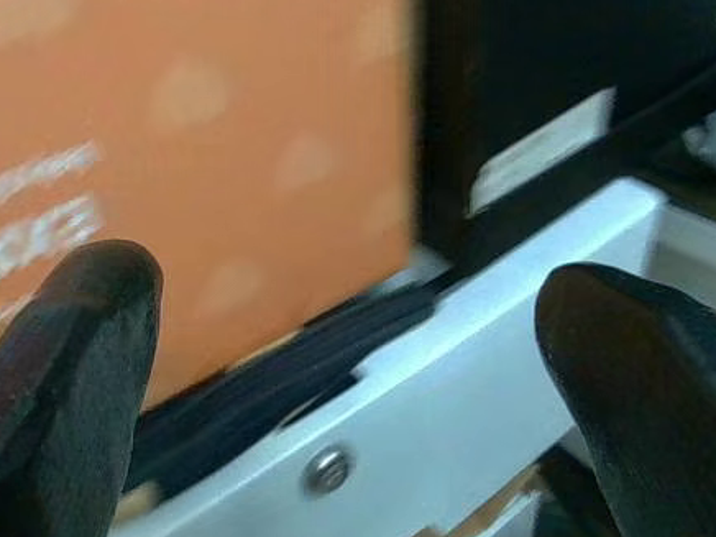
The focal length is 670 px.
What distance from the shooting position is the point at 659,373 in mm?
74

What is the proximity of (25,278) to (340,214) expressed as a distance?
9.9 centimetres

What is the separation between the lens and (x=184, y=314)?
0.199 meters

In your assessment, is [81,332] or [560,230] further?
[560,230]

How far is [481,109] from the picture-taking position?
0.697ft

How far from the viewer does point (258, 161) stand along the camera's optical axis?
0.615 ft

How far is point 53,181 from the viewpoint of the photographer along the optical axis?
153 millimetres

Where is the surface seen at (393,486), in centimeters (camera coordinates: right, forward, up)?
(1.5, 29.6, -9.6)

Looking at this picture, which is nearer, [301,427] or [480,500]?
[301,427]

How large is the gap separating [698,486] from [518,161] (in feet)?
0.611

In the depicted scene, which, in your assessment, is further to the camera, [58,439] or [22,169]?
[22,169]

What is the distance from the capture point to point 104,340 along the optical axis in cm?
7.2

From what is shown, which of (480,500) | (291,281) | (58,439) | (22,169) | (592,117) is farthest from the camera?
(480,500)

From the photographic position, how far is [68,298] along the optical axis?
2.92 inches

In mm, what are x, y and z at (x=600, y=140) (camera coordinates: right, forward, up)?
(97, 273, 52)

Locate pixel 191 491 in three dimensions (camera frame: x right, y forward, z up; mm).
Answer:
(-57, 224, -76)

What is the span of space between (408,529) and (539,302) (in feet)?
0.834

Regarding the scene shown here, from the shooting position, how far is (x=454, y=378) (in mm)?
283

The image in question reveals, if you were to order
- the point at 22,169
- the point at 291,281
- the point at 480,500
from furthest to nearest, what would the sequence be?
the point at 480,500, the point at 291,281, the point at 22,169

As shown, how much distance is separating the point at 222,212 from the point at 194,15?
0.056 m

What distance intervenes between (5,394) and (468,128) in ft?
0.583

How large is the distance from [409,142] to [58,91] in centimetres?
11.6

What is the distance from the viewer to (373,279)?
0.248m
